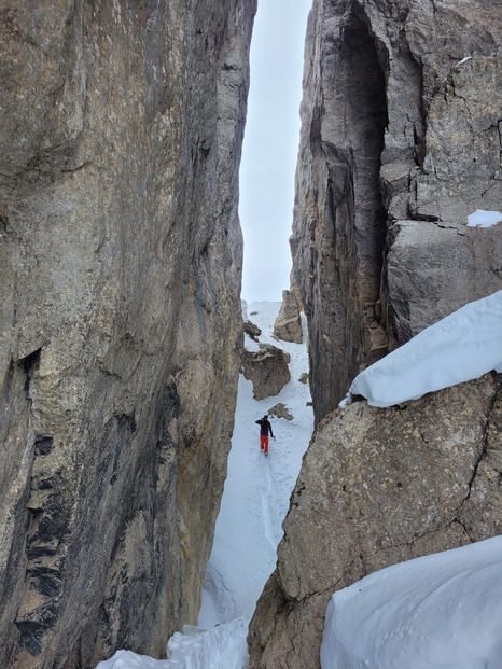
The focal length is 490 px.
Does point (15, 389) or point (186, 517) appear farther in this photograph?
point (186, 517)

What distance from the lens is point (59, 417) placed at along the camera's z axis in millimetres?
3367

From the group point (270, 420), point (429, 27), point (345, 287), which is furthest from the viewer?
point (270, 420)

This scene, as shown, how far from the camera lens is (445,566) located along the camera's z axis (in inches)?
124

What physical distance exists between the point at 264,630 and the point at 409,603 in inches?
65.7

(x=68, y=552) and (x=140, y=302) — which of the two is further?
(x=140, y=302)

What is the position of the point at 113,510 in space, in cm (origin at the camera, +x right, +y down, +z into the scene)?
(-124, 159, 444)

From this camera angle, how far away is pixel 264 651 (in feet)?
12.5

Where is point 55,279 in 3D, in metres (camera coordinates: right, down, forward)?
(-1.28, -0.36, 3.21)

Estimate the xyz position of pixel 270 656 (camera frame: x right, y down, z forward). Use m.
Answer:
(0.15, 2.43, 3.69)

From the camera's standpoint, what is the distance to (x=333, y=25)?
10570mm

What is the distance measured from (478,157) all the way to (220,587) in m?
8.71

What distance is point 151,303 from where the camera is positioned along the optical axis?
4.59m

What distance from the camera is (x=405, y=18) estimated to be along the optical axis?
835 centimetres

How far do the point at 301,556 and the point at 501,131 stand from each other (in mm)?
6916

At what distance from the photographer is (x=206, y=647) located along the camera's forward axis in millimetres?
5262

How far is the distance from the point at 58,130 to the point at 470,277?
235 inches

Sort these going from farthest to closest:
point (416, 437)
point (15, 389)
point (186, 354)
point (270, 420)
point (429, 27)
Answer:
point (270, 420) → point (429, 27) → point (186, 354) → point (416, 437) → point (15, 389)

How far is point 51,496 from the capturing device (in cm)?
340

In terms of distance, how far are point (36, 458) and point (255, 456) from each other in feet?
37.7

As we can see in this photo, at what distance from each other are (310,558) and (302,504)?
40cm

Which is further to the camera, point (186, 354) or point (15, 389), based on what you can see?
point (186, 354)

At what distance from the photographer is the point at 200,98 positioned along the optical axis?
237 inches
